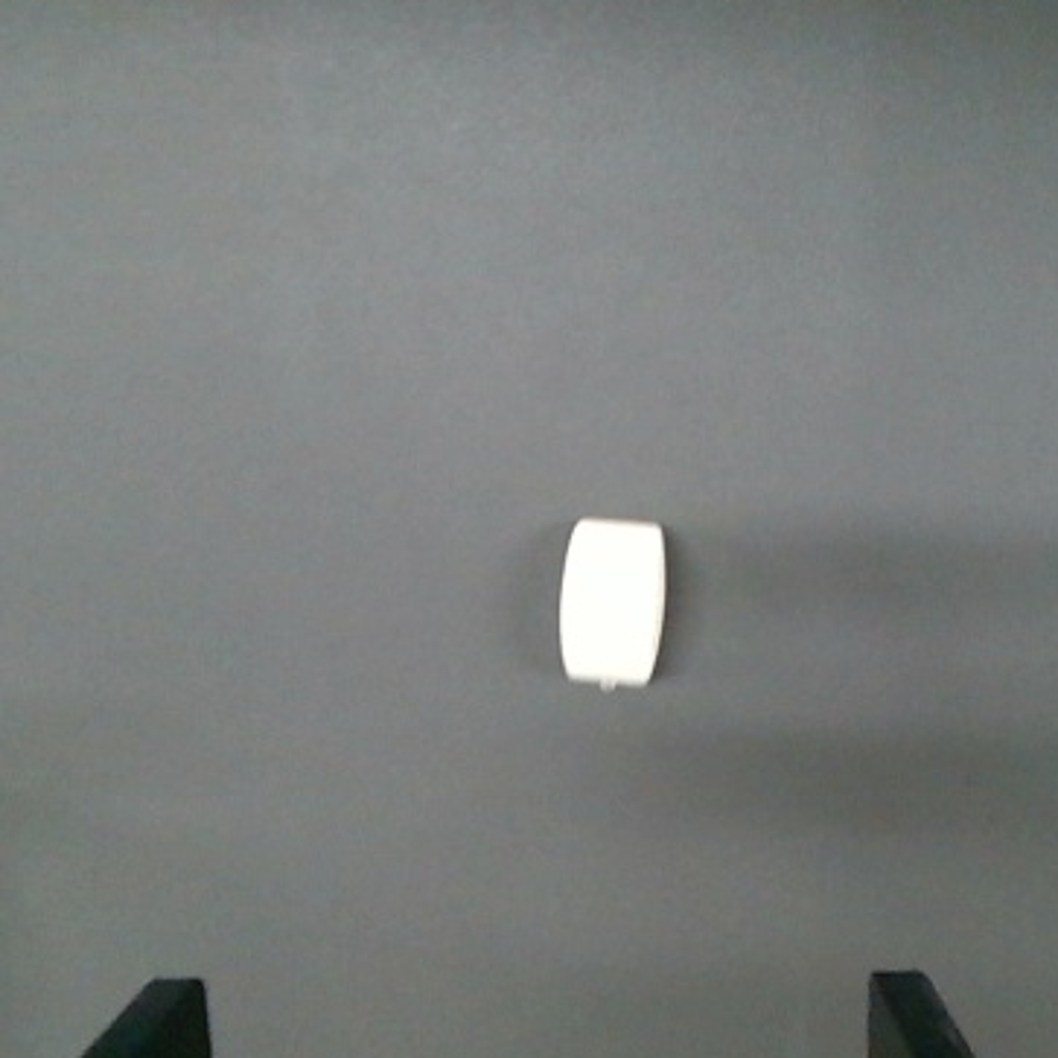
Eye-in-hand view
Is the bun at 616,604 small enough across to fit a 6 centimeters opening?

yep

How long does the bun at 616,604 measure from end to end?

6.4 centimeters

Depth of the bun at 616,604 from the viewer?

41.9 centimeters

